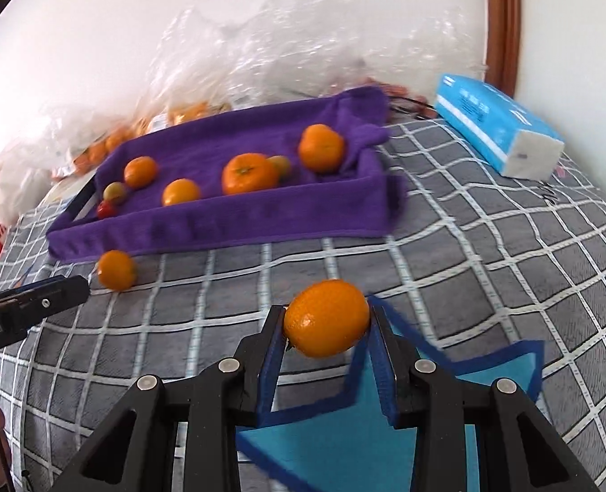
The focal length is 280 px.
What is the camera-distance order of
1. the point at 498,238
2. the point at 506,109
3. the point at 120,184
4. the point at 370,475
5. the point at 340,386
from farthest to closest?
the point at 120,184
the point at 506,109
the point at 498,238
the point at 340,386
the point at 370,475

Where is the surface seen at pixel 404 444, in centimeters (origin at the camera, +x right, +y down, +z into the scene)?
(4.1, 8.5, 8.9)

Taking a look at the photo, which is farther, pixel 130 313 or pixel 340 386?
pixel 130 313

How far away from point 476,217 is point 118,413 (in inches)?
8.61

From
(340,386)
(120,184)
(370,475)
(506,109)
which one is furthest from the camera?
(120,184)

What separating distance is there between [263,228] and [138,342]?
114 millimetres

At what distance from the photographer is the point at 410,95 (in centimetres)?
33.4

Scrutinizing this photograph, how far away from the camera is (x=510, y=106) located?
0.192 metres

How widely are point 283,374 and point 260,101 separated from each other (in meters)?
0.352

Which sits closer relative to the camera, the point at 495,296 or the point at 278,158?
the point at 495,296

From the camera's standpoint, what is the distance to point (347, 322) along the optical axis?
97 mm

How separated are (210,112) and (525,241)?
0.402m

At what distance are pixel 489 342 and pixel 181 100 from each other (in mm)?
490

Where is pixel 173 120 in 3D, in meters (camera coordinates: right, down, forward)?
(-0.207, -0.194, 0.370)

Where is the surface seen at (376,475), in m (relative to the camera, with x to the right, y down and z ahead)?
(0.027, 0.094, 0.081)

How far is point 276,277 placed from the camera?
168 millimetres

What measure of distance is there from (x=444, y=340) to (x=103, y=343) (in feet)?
0.700

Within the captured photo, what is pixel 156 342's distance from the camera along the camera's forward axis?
145 millimetres

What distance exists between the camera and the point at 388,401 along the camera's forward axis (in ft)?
0.219

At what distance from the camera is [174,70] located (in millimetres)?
356

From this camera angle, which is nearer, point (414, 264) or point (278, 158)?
point (414, 264)

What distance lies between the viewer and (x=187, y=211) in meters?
0.179

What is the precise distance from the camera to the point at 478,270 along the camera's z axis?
133 mm
